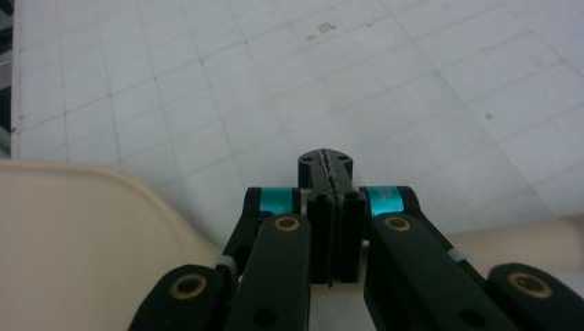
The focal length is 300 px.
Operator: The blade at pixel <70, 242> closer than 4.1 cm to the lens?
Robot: No.
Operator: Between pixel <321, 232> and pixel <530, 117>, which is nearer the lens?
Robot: Pixel <321, 232>, it seems.
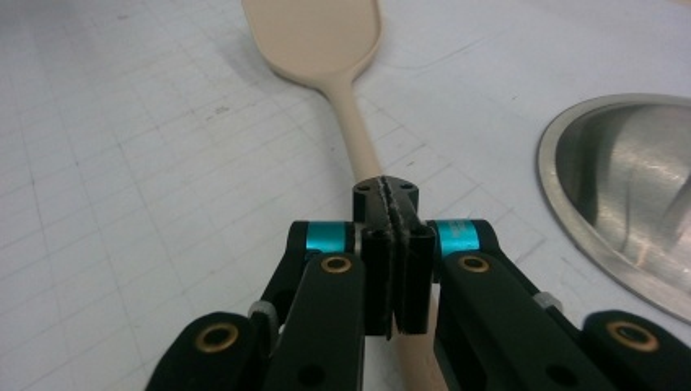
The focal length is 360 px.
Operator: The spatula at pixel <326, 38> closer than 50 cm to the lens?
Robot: Yes.
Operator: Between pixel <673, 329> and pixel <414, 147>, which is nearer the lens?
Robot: Pixel <673, 329>, it seems.
